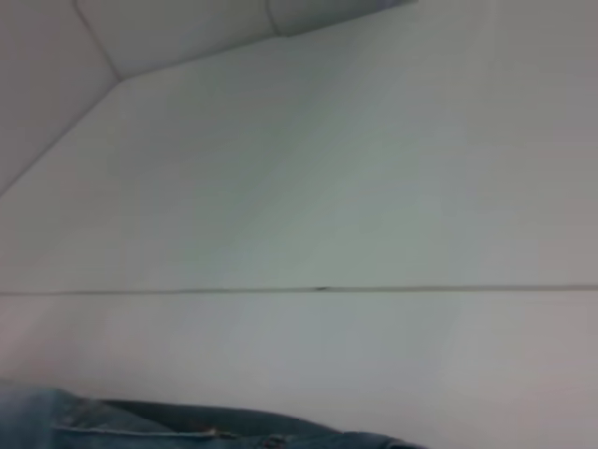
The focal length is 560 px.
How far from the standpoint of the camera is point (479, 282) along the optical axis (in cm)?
40.6

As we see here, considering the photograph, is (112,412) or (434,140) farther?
(434,140)

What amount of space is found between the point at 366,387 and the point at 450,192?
0.199 metres

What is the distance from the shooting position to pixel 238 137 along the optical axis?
758 mm

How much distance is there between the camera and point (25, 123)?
100.2cm

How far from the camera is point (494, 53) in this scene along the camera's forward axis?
64.6cm

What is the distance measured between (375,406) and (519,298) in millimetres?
120

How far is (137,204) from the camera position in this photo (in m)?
0.728

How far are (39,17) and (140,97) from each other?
0.713 feet

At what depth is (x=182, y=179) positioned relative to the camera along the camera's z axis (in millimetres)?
729

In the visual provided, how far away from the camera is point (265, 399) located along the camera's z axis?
0.405 metres

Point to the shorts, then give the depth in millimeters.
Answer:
(141, 421), 427 millimeters

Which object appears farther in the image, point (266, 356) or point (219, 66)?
point (219, 66)

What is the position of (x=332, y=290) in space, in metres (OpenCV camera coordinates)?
(0.023, 0.053, 0.461)

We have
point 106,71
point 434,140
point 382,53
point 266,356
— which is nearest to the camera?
point 266,356

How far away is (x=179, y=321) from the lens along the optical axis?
1.678 ft

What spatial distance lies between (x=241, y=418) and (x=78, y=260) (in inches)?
14.66

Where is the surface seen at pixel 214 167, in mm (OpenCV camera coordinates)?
(-114, -74, 716)
